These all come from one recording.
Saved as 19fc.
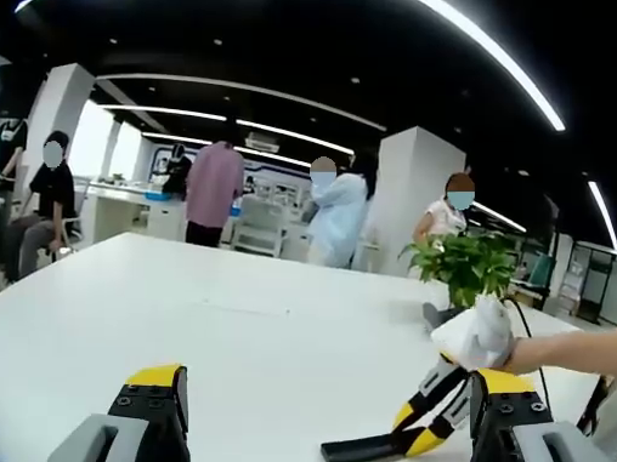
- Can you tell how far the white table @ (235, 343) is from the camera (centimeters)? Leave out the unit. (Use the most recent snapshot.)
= 41.5
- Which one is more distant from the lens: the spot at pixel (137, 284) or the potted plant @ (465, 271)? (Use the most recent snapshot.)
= potted plant @ (465, 271)
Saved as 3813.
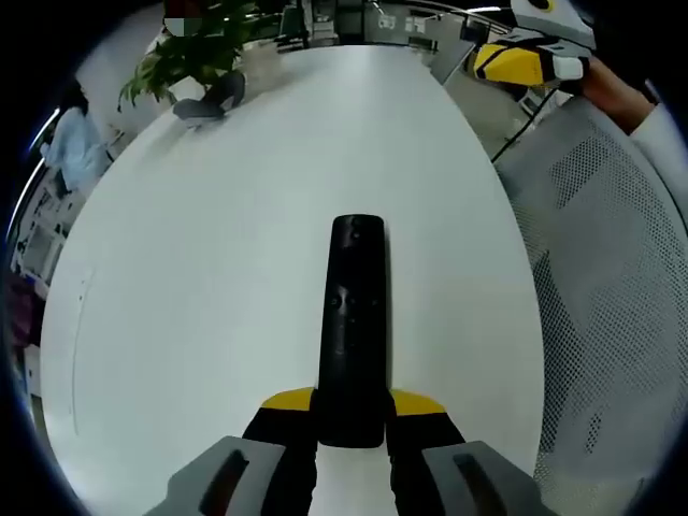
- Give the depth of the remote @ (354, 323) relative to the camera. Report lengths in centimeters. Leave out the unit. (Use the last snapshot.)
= 12.4
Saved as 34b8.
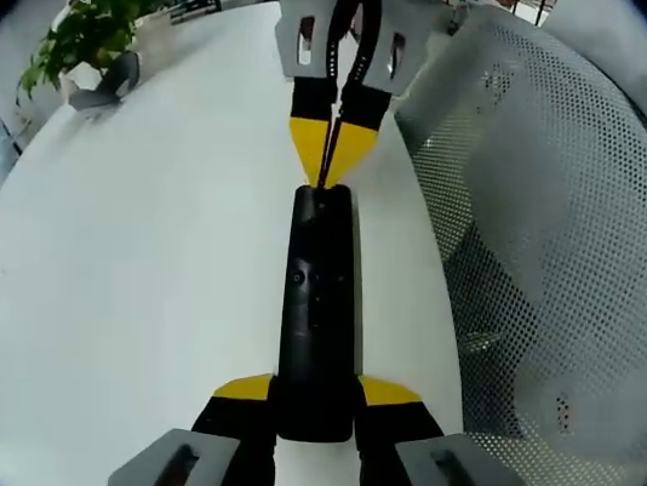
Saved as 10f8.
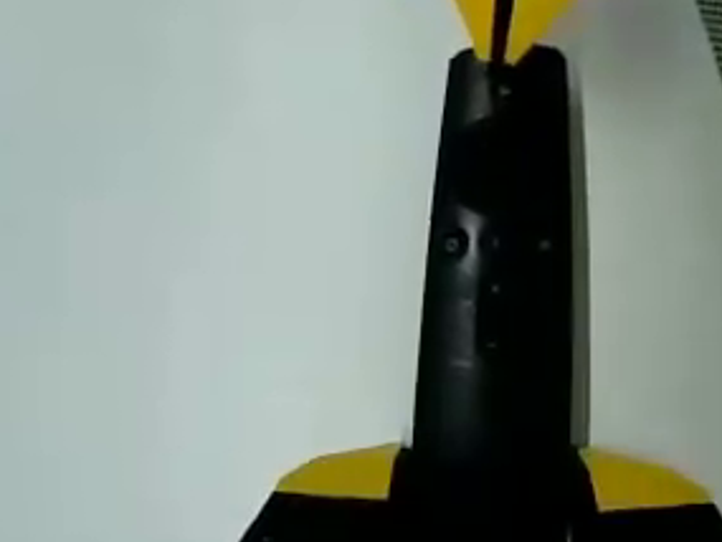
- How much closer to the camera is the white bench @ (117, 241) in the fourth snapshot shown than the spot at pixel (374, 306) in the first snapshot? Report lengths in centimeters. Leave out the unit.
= 58.9
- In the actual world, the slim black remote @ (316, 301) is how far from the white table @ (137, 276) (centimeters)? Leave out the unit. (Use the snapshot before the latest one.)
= 14.0
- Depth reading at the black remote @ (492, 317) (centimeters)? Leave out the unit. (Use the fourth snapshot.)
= 12.7
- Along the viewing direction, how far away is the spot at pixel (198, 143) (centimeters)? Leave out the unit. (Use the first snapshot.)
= 409.1
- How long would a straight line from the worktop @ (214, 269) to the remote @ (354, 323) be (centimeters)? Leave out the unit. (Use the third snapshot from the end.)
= 13.2
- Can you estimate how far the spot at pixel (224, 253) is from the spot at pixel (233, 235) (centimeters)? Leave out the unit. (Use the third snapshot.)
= 1.5
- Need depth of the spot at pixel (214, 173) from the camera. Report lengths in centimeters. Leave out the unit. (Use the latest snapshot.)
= 18.6
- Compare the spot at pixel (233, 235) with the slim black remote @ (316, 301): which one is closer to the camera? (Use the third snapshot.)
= slim black remote @ (316, 301)
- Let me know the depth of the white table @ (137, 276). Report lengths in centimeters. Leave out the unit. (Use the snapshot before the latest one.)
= 15.5
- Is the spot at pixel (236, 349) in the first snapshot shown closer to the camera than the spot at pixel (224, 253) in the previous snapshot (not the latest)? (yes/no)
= No
